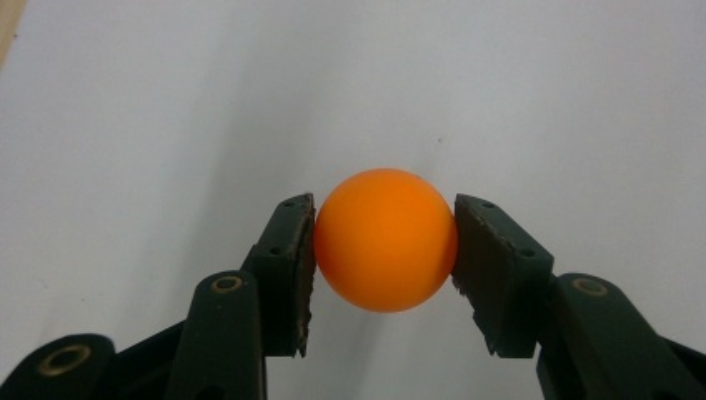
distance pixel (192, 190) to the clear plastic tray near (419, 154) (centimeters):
no clear plastic tray visible
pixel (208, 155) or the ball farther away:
pixel (208, 155)
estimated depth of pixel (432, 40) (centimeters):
17.7
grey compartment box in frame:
no
